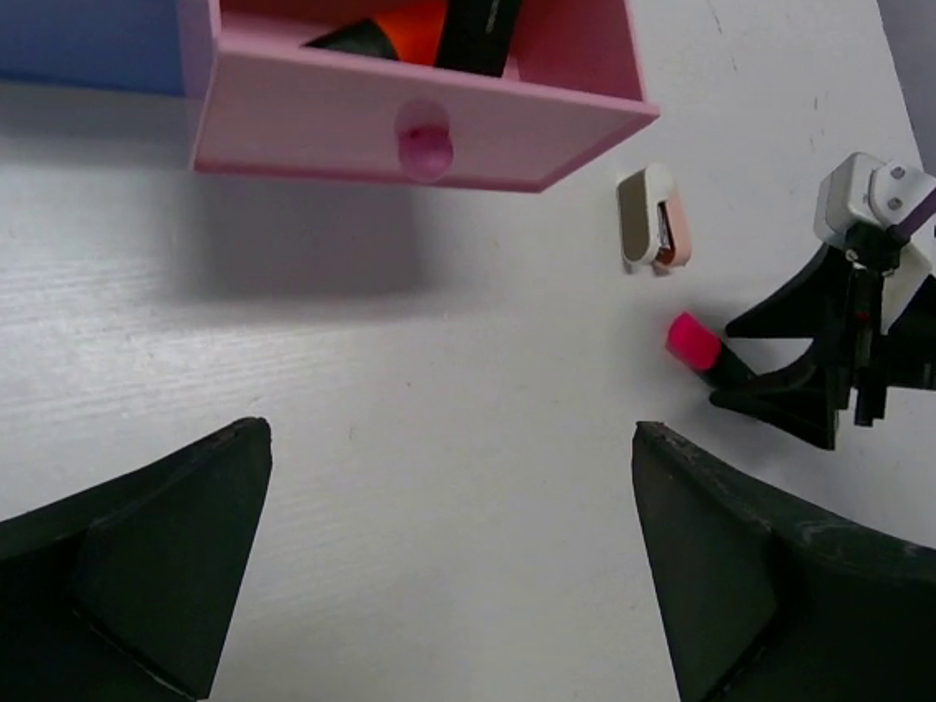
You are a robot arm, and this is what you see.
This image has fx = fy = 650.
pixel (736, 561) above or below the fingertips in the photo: below
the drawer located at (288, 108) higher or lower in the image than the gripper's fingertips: higher
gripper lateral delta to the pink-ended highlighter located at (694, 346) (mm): 151 right
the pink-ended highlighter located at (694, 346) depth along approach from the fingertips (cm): 20
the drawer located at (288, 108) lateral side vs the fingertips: left
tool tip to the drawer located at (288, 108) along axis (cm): 10
